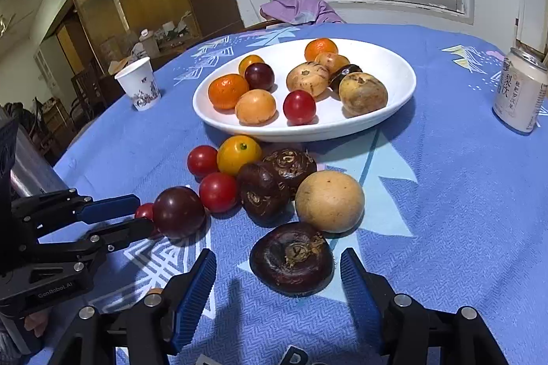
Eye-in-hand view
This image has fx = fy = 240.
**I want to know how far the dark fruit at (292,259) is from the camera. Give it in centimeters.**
12.8 centimeters

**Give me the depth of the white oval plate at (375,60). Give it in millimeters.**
270 millimeters

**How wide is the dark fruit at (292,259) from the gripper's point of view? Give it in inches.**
1.7 inches

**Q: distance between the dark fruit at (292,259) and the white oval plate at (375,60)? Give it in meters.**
0.281 meters

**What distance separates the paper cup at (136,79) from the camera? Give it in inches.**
12.9 inches

